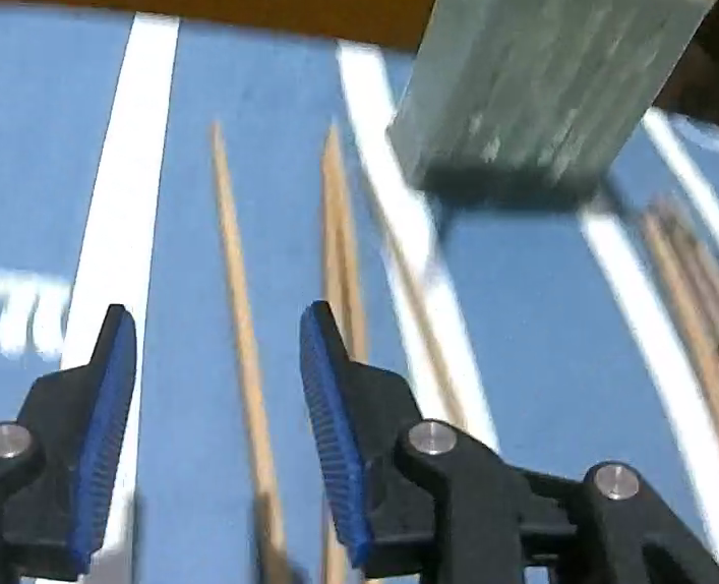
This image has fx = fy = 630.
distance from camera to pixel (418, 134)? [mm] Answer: 309
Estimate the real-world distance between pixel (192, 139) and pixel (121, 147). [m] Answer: 0.036
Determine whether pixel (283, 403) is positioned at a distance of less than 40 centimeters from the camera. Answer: Yes
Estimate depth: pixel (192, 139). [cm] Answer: 29.4
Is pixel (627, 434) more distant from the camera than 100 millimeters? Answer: Yes
